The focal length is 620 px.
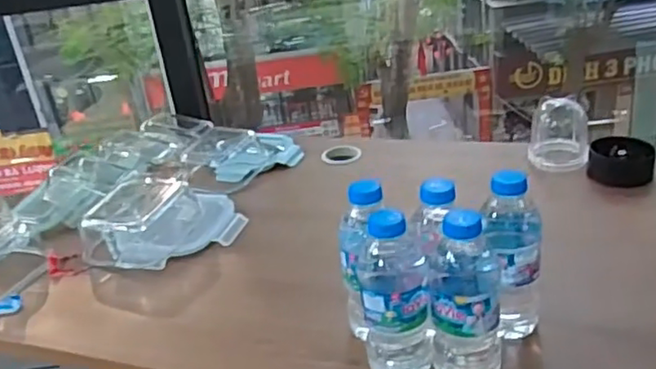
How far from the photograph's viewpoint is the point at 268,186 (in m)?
0.97

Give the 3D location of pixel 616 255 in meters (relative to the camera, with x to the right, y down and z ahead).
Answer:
(0.360, 0.088, 0.774)

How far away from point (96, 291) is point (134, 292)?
48 mm

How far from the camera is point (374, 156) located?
40.77 inches

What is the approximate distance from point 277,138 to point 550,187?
449 millimetres

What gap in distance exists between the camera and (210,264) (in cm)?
79.4

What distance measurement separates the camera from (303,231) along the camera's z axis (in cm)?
84.1

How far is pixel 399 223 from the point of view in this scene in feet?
1.71

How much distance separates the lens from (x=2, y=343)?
724mm

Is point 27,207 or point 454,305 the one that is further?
point 27,207

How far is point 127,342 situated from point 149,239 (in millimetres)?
179

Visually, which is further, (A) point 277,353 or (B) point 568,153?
(B) point 568,153

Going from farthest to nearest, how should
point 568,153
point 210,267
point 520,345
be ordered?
point 568,153 → point 210,267 → point 520,345

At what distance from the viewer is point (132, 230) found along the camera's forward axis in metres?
0.83

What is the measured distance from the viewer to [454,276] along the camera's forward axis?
1.717 feet

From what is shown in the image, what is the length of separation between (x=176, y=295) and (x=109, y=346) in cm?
10.0

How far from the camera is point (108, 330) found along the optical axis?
2.294ft

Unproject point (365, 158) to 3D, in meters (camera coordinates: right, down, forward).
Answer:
(0.063, -0.043, 1.028)

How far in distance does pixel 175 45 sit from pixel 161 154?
0.28 m

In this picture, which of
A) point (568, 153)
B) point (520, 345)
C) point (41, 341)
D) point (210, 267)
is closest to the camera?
point (520, 345)

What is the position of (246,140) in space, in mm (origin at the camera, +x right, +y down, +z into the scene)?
(-133, -73, 1016)

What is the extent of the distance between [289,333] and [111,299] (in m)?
0.23

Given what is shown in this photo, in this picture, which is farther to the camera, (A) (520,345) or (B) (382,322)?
(A) (520,345)
